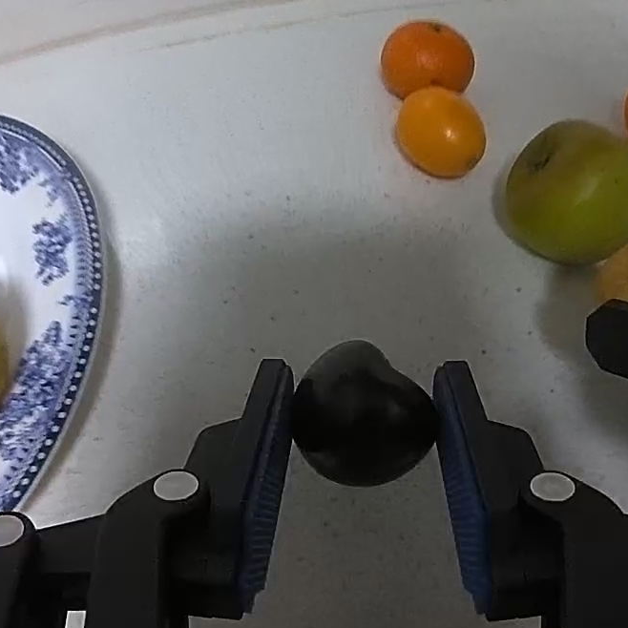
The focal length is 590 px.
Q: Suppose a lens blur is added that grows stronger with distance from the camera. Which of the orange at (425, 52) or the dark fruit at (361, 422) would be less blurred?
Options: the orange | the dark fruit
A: the dark fruit
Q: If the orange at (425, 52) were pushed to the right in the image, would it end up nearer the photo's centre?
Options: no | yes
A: no
